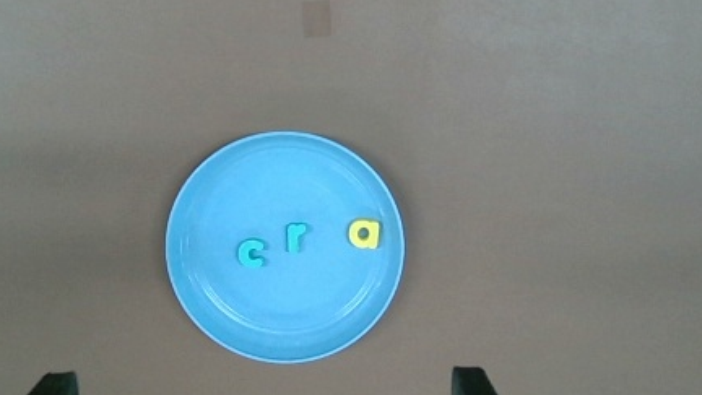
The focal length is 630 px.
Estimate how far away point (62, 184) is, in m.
0.542
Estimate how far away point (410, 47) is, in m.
0.530
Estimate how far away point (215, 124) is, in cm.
53.6
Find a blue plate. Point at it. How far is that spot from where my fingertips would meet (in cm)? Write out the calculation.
Where the fingertips would meet: at (269, 385), depth ≈ 16.4 cm
Blue plate: at (283, 228), depth ≈ 54.3 cm
Ahead = object depth - fingertip depth = 54.3 - 16.4 = 37.9 cm
Right of the fingertips ≈ -1.2 cm
Down from the fingertips ≈ 0.8 cm
Straight-line distance = sqrt(ahead^2 + right^2 + down^2) = sqrt(37.9^2 + (-1.2)^2 + 0.8^2) = 37.9 cm
